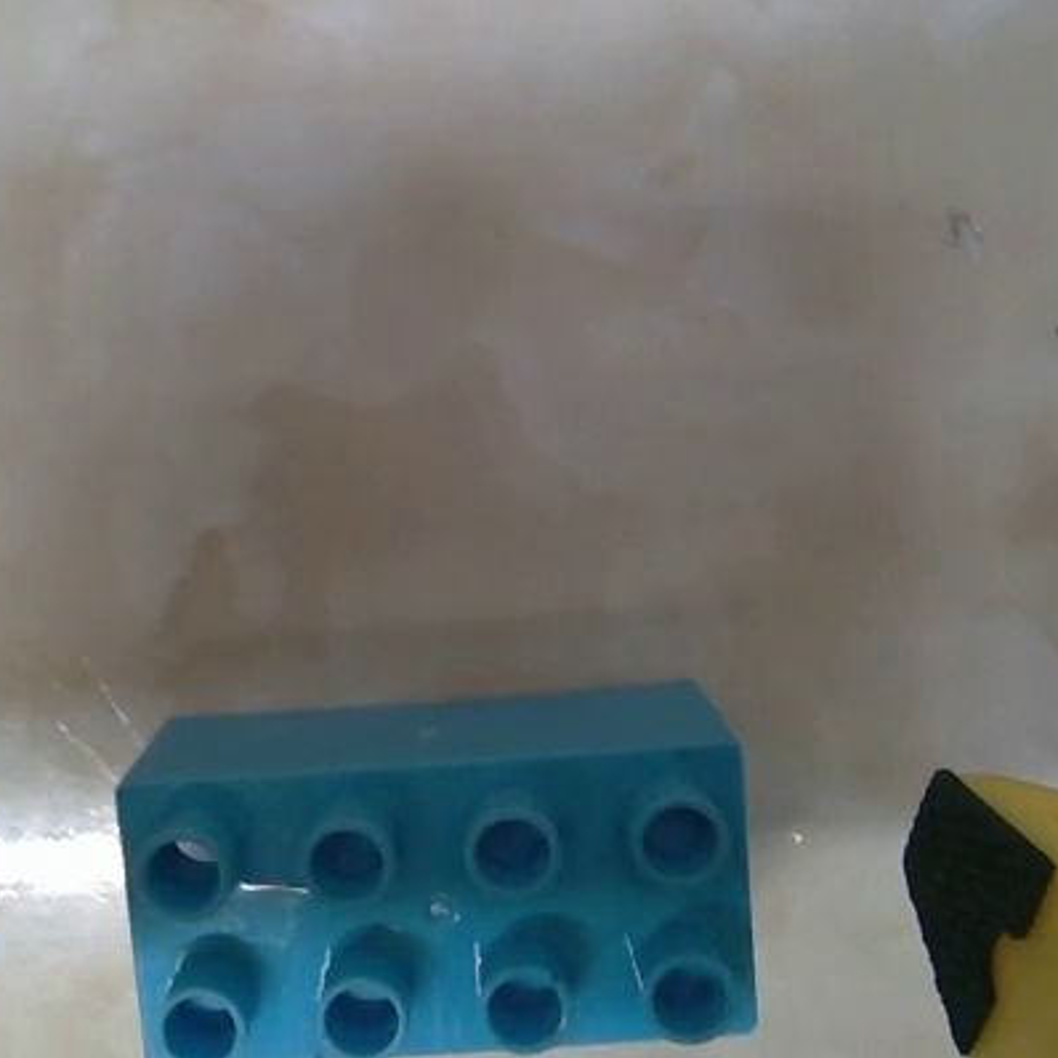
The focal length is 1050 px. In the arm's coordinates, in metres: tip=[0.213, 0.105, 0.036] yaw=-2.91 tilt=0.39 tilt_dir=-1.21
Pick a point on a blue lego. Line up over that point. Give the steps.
Blue lego: pixel (503, 873)
Where the gripper would land: (442, 782)
Offset right in the image ≈ 0.006 m
Offset up in the image ≈ -0.009 m
Image right, in the arm's axes = (cos(yaw), sin(yaw)) = (cos(-2.91), sin(-2.91)) = (-0.973, -0.230)
Image up, in the arm's axes = (-sin(yaw), cos(yaw)) = (0.230, -0.973)
Move = offset right × image right + offset up × image up = 0.006 × (-0.973, -0.230) + (-0.009) × (0.230, -0.973) = (-0.008, 0.007) m
New position = tip + move = (0.213, 0.105) + (-0.008, 0.007) = (0.205, 0.112) m
Length of the move = √((-0.008)² + 0.007²) = 0.011 m
Lined up before moving (within 0.02 m)? 0.011 < 0.02, so yes
